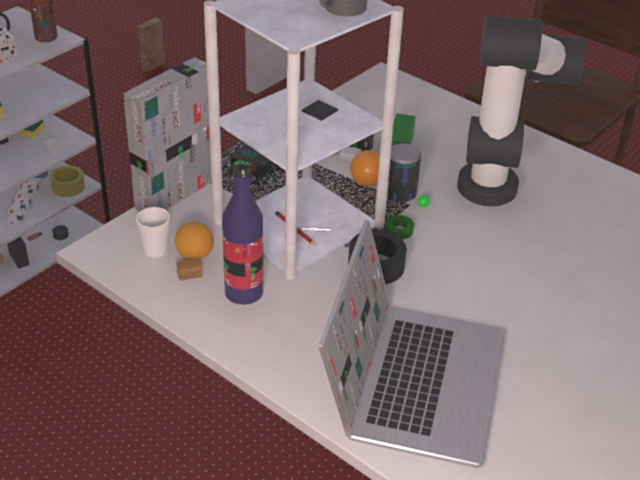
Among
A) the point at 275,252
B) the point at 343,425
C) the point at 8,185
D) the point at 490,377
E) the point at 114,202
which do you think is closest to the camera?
the point at 343,425

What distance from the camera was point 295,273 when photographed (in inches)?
81.50

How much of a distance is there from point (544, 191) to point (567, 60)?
11.61 inches

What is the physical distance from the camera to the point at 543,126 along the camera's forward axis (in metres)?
3.125

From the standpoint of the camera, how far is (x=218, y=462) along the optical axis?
2680mm

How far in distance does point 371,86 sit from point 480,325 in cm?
90.3

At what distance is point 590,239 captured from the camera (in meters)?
2.198

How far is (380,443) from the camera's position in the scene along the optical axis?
1739mm

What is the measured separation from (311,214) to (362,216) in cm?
10.9

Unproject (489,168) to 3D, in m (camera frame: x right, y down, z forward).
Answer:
(0.366, -0.154, 2.245)

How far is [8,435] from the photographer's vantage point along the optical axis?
8.948 feet

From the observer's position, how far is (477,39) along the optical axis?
4.497 meters

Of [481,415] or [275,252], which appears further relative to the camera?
[275,252]

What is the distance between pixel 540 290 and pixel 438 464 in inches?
19.73

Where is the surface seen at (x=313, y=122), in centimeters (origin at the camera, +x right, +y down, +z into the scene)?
(-1.3, -23.1, 204.9)

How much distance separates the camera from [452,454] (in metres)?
1.724

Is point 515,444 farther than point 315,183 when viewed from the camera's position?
No
